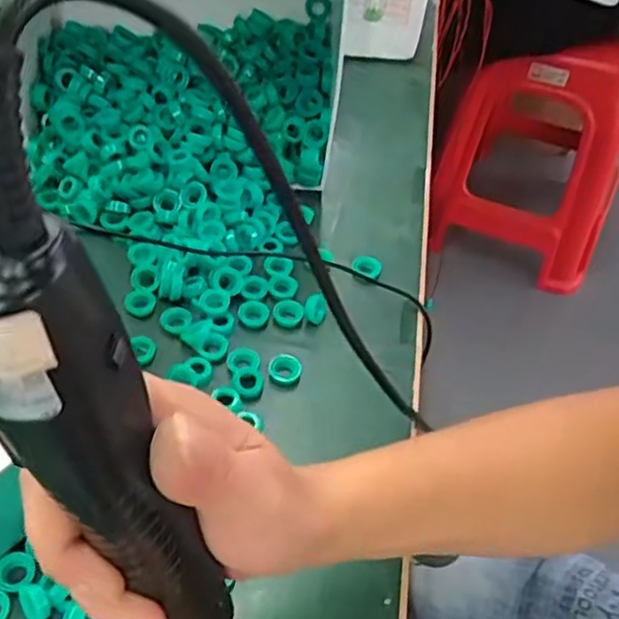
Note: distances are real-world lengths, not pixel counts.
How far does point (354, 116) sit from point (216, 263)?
262mm

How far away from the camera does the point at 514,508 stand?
32.1cm

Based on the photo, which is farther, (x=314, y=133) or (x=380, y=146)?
(x=380, y=146)

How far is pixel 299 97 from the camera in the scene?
1.980 feet

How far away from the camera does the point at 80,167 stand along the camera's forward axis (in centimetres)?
57.5

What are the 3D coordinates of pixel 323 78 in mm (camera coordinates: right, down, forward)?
(11, -195, 607)

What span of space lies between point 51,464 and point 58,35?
53.4 cm

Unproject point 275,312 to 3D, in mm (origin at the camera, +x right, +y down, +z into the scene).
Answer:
(-26, 3, 514)

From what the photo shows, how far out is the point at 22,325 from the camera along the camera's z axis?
146 millimetres

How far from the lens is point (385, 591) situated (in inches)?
14.85

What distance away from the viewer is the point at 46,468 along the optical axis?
181 mm

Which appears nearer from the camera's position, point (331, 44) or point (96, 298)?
point (96, 298)

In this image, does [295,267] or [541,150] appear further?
[541,150]

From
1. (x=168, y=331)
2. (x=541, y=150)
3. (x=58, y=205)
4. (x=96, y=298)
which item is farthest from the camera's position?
(x=541, y=150)

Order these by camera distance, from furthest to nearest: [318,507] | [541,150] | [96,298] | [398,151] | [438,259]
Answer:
[541,150] > [438,259] > [398,151] > [318,507] > [96,298]

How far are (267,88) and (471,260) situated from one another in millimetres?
953

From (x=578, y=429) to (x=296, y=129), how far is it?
355 millimetres

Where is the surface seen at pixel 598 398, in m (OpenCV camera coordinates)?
(0.154, 0.049, 0.372)

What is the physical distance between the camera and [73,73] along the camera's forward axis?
590 millimetres

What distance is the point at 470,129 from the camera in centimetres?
131.0

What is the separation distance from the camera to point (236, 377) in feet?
1.524

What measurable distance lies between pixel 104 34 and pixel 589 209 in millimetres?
1057

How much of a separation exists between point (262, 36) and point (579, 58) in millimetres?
814
